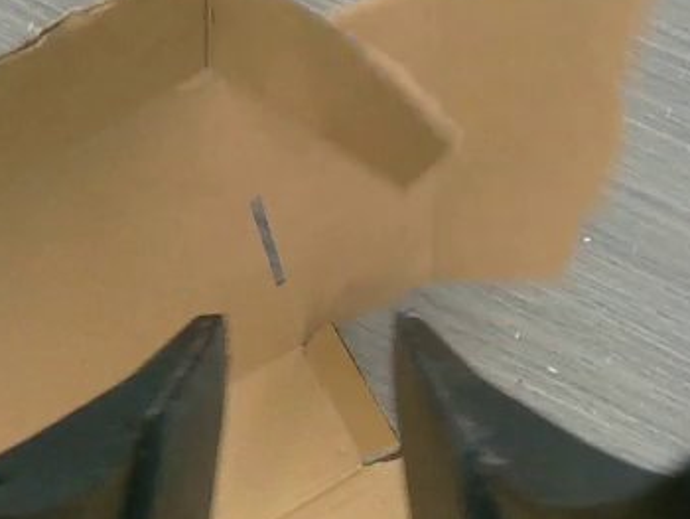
depth to the surface at (493,472) ... 7.5 centimetres
proximity winner the surface at (679,395) vs the surface at (200,368) ... The surface at (200,368)
range to the surface at (588,409) ... 35.2 centimetres
